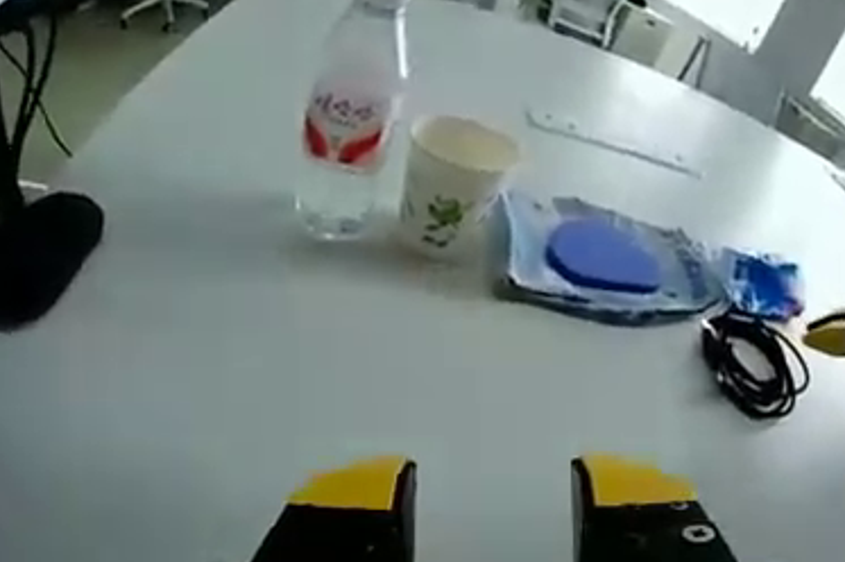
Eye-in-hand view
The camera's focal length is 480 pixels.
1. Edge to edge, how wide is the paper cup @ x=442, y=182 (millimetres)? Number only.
57
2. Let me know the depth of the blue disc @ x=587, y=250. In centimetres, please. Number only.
37.8
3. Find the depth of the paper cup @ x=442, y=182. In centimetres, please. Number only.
28.0
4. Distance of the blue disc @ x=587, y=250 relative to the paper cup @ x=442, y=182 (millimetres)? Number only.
149
